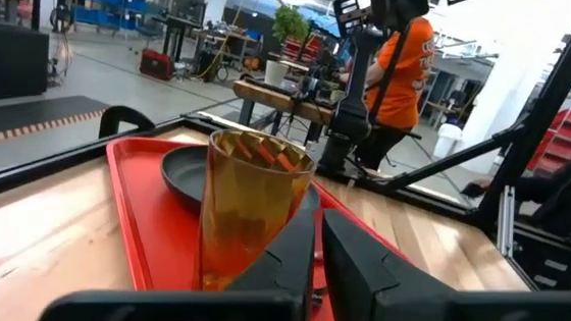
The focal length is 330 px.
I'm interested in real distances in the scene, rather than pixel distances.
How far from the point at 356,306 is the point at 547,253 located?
832 millimetres

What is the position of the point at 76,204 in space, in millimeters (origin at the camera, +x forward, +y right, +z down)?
(402, -254, 54)

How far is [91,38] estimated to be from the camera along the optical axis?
561.0cm

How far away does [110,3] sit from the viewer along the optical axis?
17.513 feet

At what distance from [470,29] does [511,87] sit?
1095mm

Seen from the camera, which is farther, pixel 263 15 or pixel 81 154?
pixel 263 15

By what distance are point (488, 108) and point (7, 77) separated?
5.866 metres

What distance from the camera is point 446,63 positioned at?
17.326 ft

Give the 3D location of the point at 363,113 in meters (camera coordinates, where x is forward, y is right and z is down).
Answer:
(0.725, 0.172, -0.103)

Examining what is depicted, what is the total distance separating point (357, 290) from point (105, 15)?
6588 mm

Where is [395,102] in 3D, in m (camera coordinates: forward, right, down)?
(1.947, 0.649, -0.343)

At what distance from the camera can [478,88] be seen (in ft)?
17.049

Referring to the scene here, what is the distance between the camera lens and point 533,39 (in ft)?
14.941

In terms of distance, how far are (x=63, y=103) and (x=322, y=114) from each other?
2752 millimetres

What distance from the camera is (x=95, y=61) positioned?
5.071 m

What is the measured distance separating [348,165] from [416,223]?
0.211 m

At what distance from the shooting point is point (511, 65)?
15.561 feet

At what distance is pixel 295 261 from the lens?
68mm

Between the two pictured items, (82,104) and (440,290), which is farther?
(82,104)

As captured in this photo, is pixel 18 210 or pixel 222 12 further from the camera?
pixel 222 12

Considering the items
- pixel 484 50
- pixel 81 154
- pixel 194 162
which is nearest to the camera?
pixel 81 154

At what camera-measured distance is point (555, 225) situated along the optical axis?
0.717 m

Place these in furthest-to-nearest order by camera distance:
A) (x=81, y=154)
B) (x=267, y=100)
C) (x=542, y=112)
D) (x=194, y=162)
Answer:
(x=267, y=100)
(x=542, y=112)
(x=194, y=162)
(x=81, y=154)
